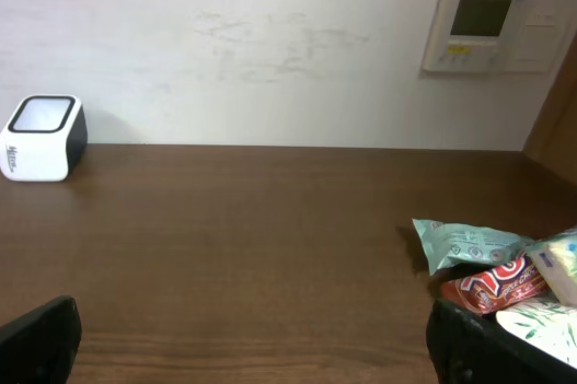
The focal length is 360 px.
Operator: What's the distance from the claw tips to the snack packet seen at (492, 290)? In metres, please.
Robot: I estimate 0.283 metres.
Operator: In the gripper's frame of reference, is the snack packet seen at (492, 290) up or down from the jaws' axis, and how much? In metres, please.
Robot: You'd move 0.128 metres down.
